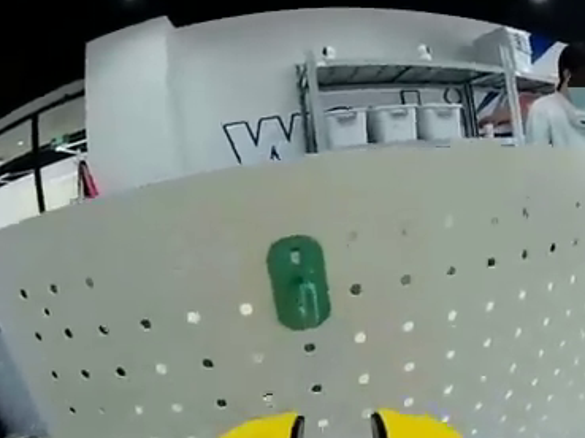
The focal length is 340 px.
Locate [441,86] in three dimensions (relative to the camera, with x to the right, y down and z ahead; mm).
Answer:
(1258, -1198, 2572)

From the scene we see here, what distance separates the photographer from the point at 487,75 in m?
2.228

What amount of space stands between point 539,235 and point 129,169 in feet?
8.191

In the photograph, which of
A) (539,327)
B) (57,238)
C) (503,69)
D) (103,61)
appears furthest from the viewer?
(103,61)

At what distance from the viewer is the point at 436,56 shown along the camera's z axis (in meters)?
2.571

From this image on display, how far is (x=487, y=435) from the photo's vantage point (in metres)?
0.174

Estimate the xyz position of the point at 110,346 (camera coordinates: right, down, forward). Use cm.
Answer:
(-9.7, 6.2, 14.7)

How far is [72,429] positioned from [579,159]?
0.372 metres

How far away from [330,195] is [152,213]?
0.260 ft

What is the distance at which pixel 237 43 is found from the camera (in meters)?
2.449

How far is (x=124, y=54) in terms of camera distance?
2135 millimetres

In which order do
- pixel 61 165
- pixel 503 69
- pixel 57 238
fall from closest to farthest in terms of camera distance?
pixel 57 238
pixel 503 69
pixel 61 165

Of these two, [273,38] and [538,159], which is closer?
[538,159]

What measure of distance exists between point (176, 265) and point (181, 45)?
2.845m

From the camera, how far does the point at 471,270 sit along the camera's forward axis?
15.5 cm

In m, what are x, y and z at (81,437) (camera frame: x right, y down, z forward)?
(-0.145, 0.134, 0.153)

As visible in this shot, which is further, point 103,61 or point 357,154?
point 103,61

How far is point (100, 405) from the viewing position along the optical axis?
150mm

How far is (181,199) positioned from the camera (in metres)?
0.141

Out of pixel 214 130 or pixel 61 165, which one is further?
pixel 61 165

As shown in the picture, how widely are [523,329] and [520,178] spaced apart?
3.71 inches

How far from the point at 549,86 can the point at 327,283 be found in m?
3.295

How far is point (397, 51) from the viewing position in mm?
2545
